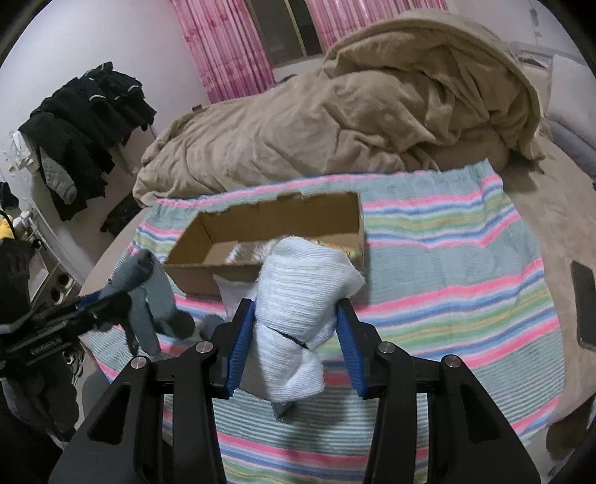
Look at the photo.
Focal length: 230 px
In this picture, how far from the camera is the striped blanket @ (x=466, y=268)? Give it in inches.
=> 8.8 in
Depth-wise, the point at (x=349, y=308) or the point at (x=214, y=116): which comes first?
=> The point at (x=349, y=308)
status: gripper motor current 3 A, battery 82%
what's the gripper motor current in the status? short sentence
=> The gripper motor current is 3 A.
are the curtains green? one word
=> No
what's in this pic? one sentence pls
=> A black gripper with blue pads holds a bunched white ribbed cloth over a bed, with an open cardboard box on a striped cover and a rumpled tan blanket behind it.
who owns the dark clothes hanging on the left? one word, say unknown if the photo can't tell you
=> Unknown
